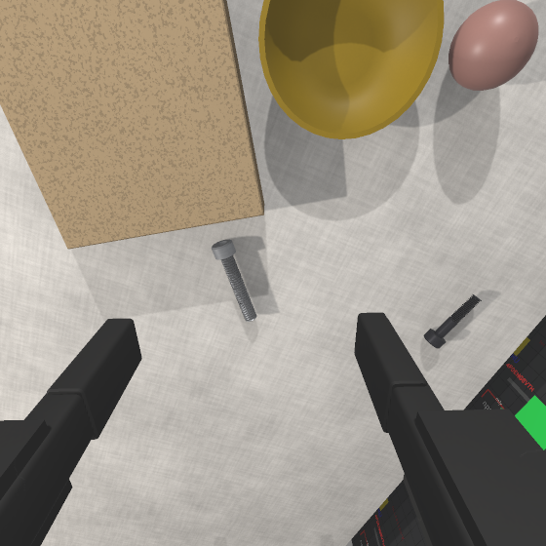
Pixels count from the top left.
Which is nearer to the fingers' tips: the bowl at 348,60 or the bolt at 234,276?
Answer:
The bolt.
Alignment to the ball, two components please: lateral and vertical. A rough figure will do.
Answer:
Right by 116 mm and up by 105 mm.
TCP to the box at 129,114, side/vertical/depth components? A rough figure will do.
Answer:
Left by 66 mm, up by 75 mm and forward by 94 mm.
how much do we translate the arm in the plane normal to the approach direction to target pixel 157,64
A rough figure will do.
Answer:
Left by 47 mm and up by 97 mm.
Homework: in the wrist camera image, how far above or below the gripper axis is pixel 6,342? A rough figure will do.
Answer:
Down by 94 mm.
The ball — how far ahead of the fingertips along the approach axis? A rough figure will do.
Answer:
89 mm.
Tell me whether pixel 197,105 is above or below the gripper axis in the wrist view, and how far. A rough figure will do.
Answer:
Up by 79 mm.
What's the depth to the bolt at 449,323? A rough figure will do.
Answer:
256 mm.
